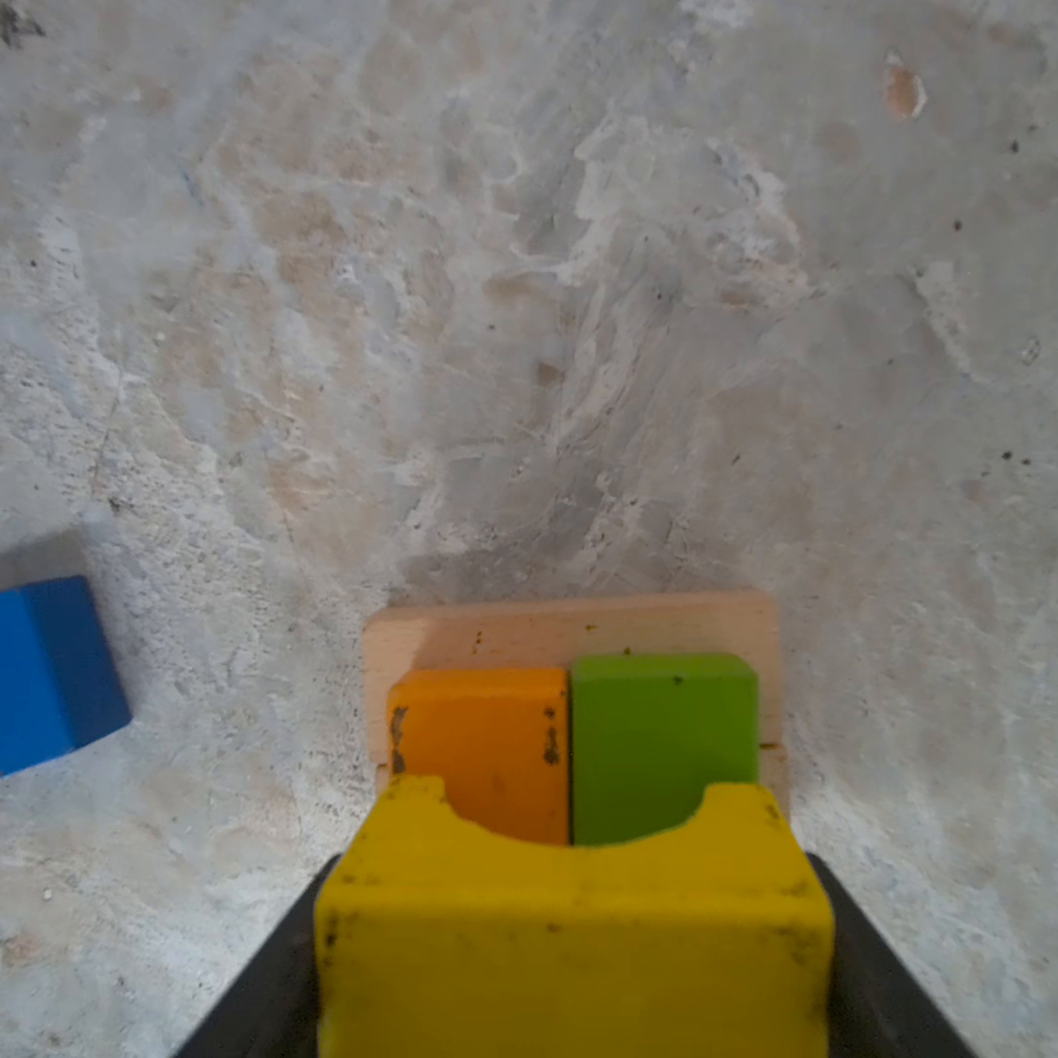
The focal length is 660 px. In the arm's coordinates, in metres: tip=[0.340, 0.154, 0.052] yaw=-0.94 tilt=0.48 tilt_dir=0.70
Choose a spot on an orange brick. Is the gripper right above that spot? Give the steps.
Orange brick: at (483, 749)
Spot straight below the gripper: (567, 896)
Gap right in the image ~ -0.013 m
Gap up in the image ~ 0.017 m
Image right, in the arm's axes = (cos(yaw), sin(yaw)) = (cos(-0.94), sin(-0.94)) = (0.590, -0.808)
Image up, in the arm's axes = (-sin(yaw), cos(yaw)) = (0.808, 0.590)
Move = gap right * image right + gap up * image up = -0.013 * (0.590, -0.808) + 0.017 * (0.808, 0.590) = (0.006, 0.021) m
Goal = tip + move = (0.340, 0.154) + (0.006, 0.021) = (0.346, 0.175) m
Distance to move = sqrt(0.006**2 + 0.021**2) = 0.022 m
Lined up (within 0.02 m)? 0.022 >= 0.02, so no
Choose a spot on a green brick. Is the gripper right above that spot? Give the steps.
Green brick: at (660, 739)
Spot straight below the gripper: (567, 896)
Gap right in the image ~ 0.014 m
Gap up in the image ~ 0.019 m
Image right, in the arm's axes = (cos(yaw), sin(yaw)) = (cos(-0.94), sin(-0.94)) = (0.590, -0.808)
Image up, in the arm's axes = (-sin(yaw), cos(yaw)) = (0.808, 0.590)
Move = gap right * image right + gap up * image up = 0.014 * (0.590, -0.808) + 0.019 * (0.808, 0.590) = (0.024, 0.000) m
Goal = tip + move = (0.340, 0.154) + (0.024, 0.000) = (0.364, 0.154) m
Distance to move = sqrt(0.024**2 + 0.000**2) = 0.024 m
Lined up (within 0.02 m)? 0.024 >= 0.02, so no
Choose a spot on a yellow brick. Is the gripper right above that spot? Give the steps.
Yellow brick: at (575, 910)
Spot straight below the gripper: (567, 896)
Gap right in the image ~ 0.002 m
Gap up in the image ~ 0.011 m (measured parallel to the ground, though from here the point appears below the landing spot)
Image right, in the arm's axes = (cos(yaw), sin(yaw)) = (cos(-0.94), sin(-0.94)) = (0.590, -0.808)
Image up, in the arm's axes = (-sin(yaw), cos(yaw)) = (0.808, 0.590)
Move = gap right * image right + gap up * image up = 0.002 * (0.590, -0.808) + 0.011 * (0.808, 0.590) = (0.010, 0.005) m
Goal = tip + move = (0.340, 0.154) + (0.010, 0.005) = (0.350, 0.159) m
Distance to move = sqrt(0.010**2 + 0.005**2) = 0.011 m
Lined up (within 0.02 m)? 0.011 < 0.02, so yes
